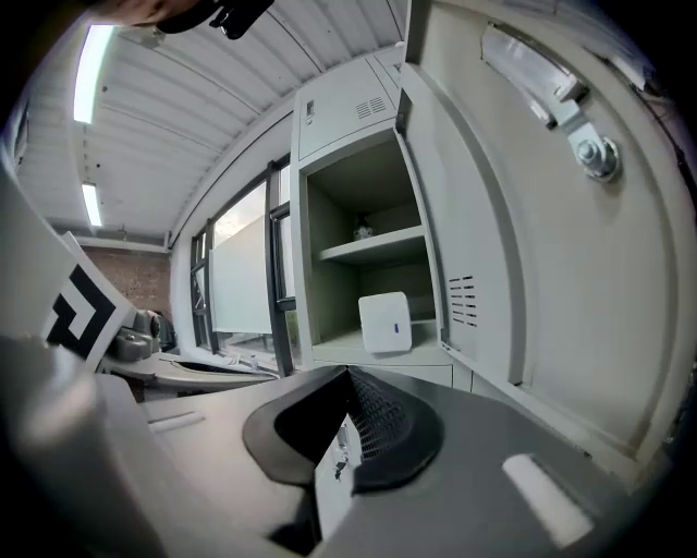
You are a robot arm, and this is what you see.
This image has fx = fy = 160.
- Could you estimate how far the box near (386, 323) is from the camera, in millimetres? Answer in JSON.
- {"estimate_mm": 245}
